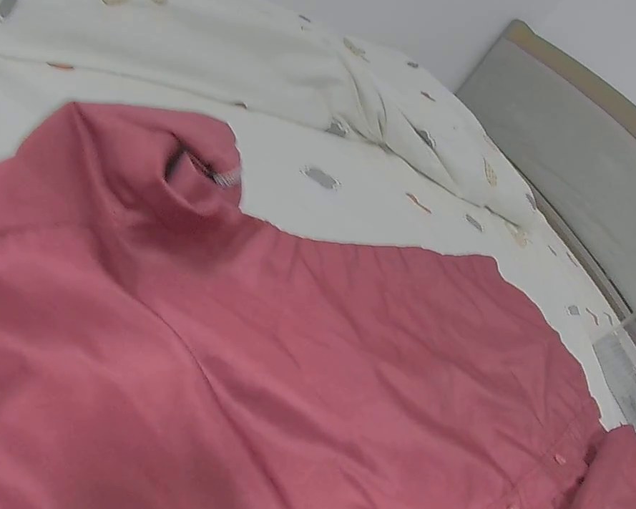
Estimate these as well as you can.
Question: Is the point at column 300, row 97 more distant from the camera than 27 cm?
[a] No
[b] Yes
Answer: b

Question: I need to know which of the point at column 250, row 168 and the point at column 185, row 301 is farther from the camera.
[a] the point at column 250, row 168
[b] the point at column 185, row 301
Answer: a

Question: Could you estimate how far the point at column 338, row 308 is from the camera?
[a] 15.9 cm
[b] 23.6 cm
Answer: b

Question: How far does the camera sit from the point at column 350, row 268?
[a] 59.4 cm
[b] 27.8 cm
Answer: b

Question: Which is the more distant of the point at column 430, row 250 and the point at column 166, row 168?
[a] the point at column 430, row 250
[b] the point at column 166, row 168
Answer: a

